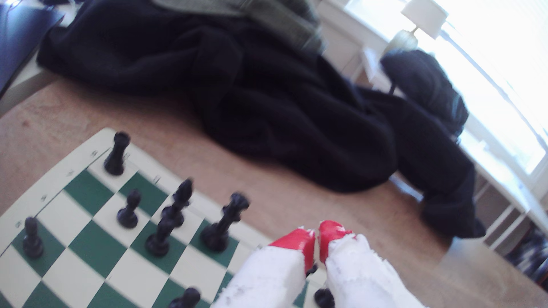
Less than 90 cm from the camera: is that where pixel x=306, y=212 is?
yes
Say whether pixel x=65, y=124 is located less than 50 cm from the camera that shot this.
yes
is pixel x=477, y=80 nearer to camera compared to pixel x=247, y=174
no
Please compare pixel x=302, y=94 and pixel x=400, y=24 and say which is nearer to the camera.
pixel x=302, y=94
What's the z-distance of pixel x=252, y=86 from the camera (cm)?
38.9 cm
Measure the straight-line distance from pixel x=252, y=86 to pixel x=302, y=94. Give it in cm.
5.6 cm
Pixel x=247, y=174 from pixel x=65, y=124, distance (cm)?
19.7 cm
